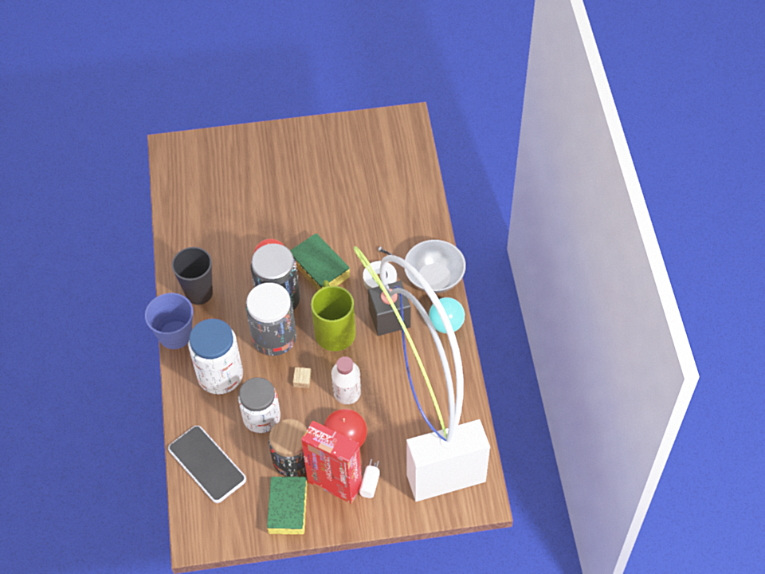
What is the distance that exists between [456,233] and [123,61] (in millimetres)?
1102

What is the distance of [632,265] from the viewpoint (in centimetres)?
210.5

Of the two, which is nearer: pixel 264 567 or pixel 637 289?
pixel 637 289

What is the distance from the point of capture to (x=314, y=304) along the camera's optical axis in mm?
2415

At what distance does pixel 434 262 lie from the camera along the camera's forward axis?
8.409 ft

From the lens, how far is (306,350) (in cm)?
246.7

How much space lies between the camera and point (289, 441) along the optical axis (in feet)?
7.417

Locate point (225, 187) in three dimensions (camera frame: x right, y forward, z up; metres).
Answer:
(-0.322, 2.677, 0.203)

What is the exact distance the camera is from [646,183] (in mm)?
3438

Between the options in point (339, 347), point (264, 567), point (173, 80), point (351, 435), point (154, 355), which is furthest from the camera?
point (173, 80)

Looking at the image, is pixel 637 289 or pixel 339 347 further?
pixel 339 347

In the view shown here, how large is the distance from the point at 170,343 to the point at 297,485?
14.95 inches

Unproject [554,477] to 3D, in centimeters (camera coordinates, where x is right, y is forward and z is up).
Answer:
(39.2, 299.0, -43.6)

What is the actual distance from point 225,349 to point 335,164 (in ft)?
1.857

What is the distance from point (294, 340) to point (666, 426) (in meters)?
0.755

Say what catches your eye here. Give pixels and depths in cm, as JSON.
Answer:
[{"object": "jar", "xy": [276, 269], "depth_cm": 240.3}, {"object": "ball", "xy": [452, 312], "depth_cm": 243.2}]

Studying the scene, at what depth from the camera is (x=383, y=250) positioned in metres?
2.576

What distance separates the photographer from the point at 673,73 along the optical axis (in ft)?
11.949
